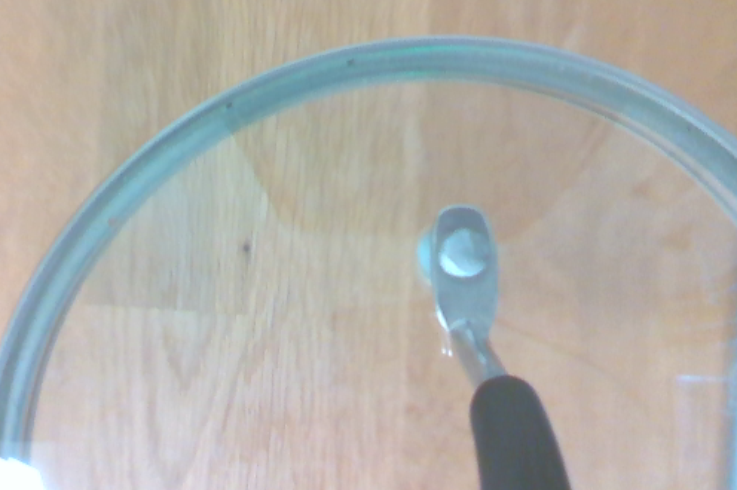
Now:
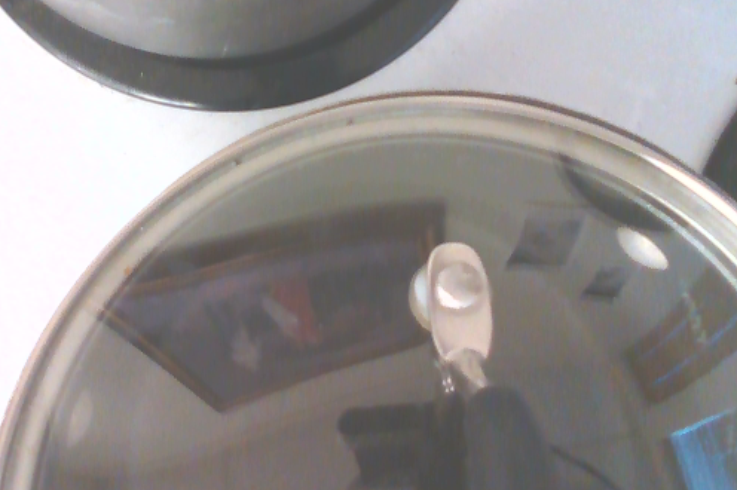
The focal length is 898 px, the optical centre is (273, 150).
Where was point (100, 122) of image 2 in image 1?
out of view
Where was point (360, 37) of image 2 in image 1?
out of view
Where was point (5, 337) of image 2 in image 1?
out of view
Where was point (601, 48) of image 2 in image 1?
out of view
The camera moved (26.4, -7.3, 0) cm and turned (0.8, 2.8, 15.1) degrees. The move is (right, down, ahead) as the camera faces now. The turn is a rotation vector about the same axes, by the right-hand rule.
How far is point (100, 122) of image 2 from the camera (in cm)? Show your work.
In image 1: out of view, so can't triangulate
Depth: about 30.2 cm
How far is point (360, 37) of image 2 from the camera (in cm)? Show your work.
In image 1: out of view, so can't triangulate
Depth: about 30.0 cm
